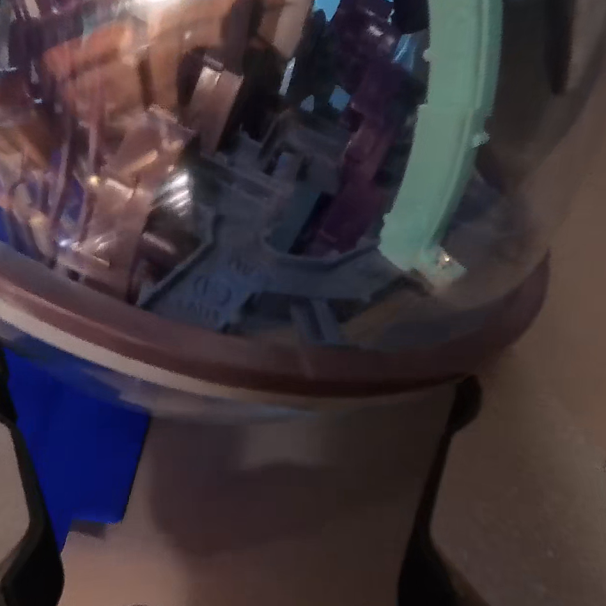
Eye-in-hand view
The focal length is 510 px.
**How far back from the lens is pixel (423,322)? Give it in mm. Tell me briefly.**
Looking through the camera, pixel (423,322) is about 77 mm away.

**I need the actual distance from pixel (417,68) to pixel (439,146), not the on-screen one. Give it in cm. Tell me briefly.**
Pixel (417,68) and pixel (439,146) are 1.1 cm apart.

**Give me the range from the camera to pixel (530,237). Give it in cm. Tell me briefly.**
Along the camera's viewing axis, pixel (530,237) is 9.1 cm out.

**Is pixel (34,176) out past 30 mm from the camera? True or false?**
true

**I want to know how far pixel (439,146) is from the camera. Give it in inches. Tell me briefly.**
Pixel (439,146) appears at a camera distance of 2.8 in.

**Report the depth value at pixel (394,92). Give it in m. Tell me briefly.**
In camera coordinates, pixel (394,92) has a depth of 0.073 m.

